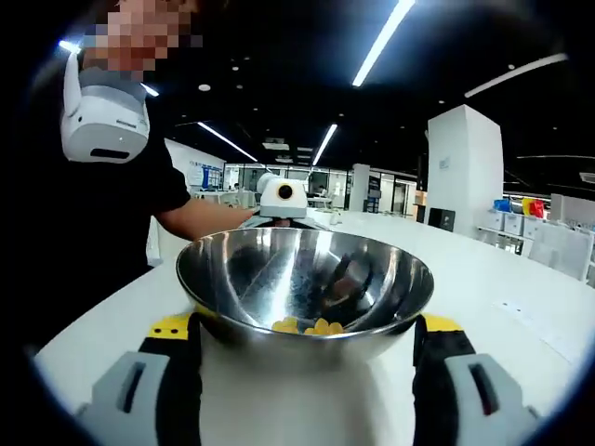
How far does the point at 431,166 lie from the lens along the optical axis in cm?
283.5

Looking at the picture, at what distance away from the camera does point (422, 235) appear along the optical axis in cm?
78.7

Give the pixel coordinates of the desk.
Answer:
[502,279]

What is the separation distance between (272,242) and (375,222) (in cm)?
98.6

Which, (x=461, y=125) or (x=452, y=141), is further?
(x=452, y=141)

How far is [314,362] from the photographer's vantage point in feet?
0.213

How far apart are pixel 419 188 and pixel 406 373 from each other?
395.4cm

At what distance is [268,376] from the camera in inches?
4.52

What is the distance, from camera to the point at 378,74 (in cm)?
215.8

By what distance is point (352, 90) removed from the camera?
9.022ft

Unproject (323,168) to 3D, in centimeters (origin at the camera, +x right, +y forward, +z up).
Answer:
(50.4, 610.4, 176.8)

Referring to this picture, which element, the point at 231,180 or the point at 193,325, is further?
the point at 231,180

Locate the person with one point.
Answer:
(111, 204)

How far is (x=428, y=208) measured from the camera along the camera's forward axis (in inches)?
115.97

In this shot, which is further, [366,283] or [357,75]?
[357,75]

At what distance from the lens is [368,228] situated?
2.879 ft

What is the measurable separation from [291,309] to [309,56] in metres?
2.970

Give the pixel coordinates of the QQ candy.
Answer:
(319, 327)

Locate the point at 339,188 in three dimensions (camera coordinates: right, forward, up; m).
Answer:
(1.018, 6.034, 1.119)

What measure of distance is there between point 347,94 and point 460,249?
3.369m

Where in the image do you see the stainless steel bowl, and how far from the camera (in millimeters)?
(305, 288), 199 millimeters
